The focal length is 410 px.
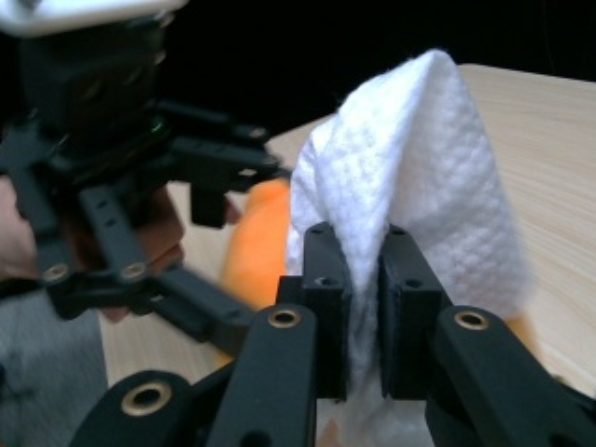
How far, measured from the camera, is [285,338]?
63 millimetres

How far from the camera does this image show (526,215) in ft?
1.014

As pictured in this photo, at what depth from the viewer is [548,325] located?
227 mm

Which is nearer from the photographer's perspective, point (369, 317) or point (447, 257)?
point (369, 317)

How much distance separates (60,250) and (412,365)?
4.69 inches

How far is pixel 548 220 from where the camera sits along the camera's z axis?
298 mm

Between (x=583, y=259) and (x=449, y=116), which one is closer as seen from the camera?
(x=449, y=116)

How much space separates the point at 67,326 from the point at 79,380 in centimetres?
27.0

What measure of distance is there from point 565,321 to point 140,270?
0.230 metres

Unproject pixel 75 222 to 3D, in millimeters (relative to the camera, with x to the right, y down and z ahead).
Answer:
(-86, 0, 158)

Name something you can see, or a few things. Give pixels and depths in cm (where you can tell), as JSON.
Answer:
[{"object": "white wipe", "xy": [416, 176], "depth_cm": 9.2}, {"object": "orange toy", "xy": [259, 244]}]

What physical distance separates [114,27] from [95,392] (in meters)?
1.218

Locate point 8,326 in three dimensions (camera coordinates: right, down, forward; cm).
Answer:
(-102.1, 36.5, 145.0)

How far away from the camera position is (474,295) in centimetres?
11.6

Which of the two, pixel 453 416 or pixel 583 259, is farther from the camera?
pixel 583 259

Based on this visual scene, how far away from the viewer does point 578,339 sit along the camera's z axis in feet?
0.709

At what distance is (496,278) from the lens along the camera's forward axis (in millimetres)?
116

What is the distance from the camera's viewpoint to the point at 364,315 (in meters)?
0.084
